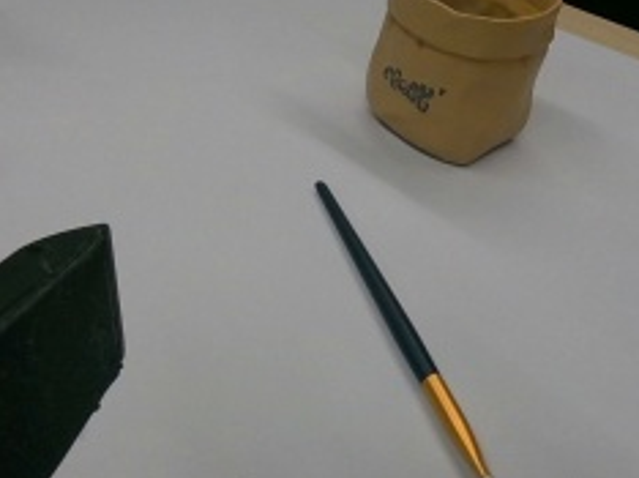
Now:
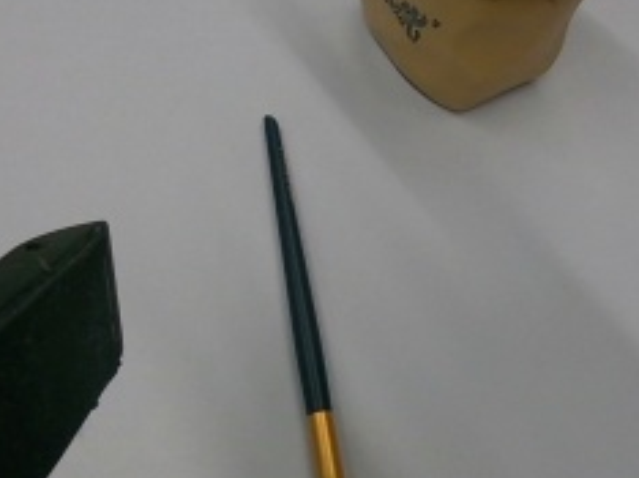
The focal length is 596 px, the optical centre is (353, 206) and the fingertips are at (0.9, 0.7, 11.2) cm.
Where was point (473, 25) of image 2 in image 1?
[472, 85]
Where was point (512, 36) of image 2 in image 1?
[499, 93]
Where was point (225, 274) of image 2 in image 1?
[314, 295]
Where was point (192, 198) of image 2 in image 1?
[269, 245]
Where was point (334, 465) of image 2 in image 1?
[457, 413]
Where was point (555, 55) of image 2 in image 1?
[527, 116]
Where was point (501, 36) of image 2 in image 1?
[492, 93]
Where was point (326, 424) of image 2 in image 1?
[440, 383]
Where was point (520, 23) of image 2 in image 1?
[504, 81]
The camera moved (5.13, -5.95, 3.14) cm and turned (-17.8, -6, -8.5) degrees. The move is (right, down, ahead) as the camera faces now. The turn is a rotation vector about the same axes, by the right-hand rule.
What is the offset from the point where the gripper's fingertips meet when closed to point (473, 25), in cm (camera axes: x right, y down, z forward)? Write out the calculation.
Same point in image 1: (472, 85)
Lens distortion: small
Without the rotation = (472, 85) rotated by (17.8, 6, 8.5) degrees = (592, -107)
Disparity in y = -107 - 25 = -132 px
Pixels from centre = -107 - 206 = -313 px
Depth = (focal length · move down - pixels from centre · move ahead) / disparity = (596 · (-5.95) - (-313) · 3.14) / (-132) = (-3546.2 - (-982.82)) / (-132) = -2563.38 / (-132) = 19.4 cm
Right of the camera = (x - centre x) · depth / focal length = (473 - 353) · 19.4 / 596 = 3.9 cm
Down from the camera = (y - centre y) · depth / focal length = (25 - 206) · 19.4 / 596 = -5.9 cm
From the fingertips = (right, down, depth) - fingertips = (3.9, -5.9, 19.4) - (0.9, 0.7, 11.2) = (3.0, -6.6, 8.2) cm
Between the fingers? no
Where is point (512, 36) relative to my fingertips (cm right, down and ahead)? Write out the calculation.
Same point in image 1: (499, 93)
Lens distortion: small
Without the rotation = (499, 93) rotated by (17.8, 6, 8.5) degrees = (621, -93)
Disparity in y = -93 - 36 = -129 px
Pixels from centre = -93 - 206 = -299 px
Depth = (focal length · move down - pixels from centre · move ahead) / disparity = (596 · (-5.95) - (-299) · 3.14) / (-129) = (-3546.2 - (-938.86)) / (-129) = -2607.34 / (-129) = 20.2 cm
Right of the camera = (x - centre x) · depth / focal length = (512 - 353) · 20.2 / 596 = 5.4 cm
Down from the camera = (y - centre y) · depth / focal length = (36 - 206) · 20.2 / 596 = -5.8 cm
From the fingertips = (right, down, depth) - fingertips = (5.4, -5.8, 20.2) - (0.9, 0.7, 11.2) = (4.5, -6.5, 9.0) cm
Between the fingers? no
